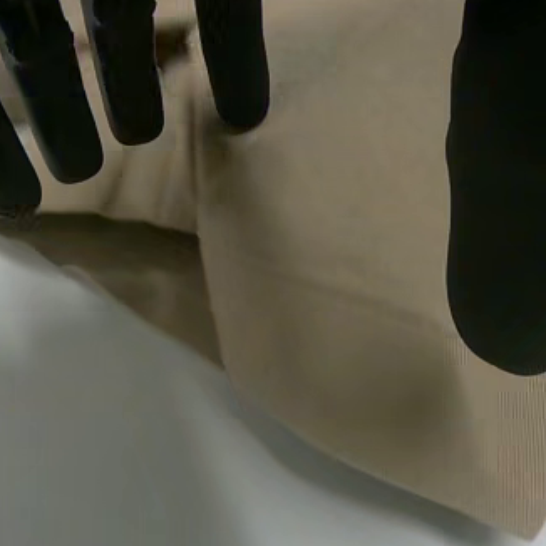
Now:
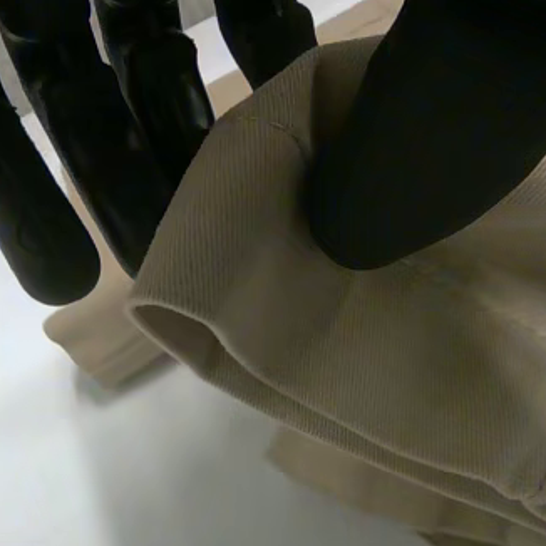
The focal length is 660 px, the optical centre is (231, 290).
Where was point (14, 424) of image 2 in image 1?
out of view
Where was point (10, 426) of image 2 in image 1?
out of view
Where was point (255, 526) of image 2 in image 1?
out of view
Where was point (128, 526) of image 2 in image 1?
out of view
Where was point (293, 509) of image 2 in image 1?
out of view
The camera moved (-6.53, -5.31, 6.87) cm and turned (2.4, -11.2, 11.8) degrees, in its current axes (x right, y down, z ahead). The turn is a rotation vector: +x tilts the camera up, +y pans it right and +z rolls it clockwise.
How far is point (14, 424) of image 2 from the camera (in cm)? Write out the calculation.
Match in image 1: out of view, so can't triangulate
Depth: about 26.5 cm
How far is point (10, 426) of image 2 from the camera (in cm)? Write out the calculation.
Match in image 1: out of view, so can't triangulate
Depth: about 26.5 cm
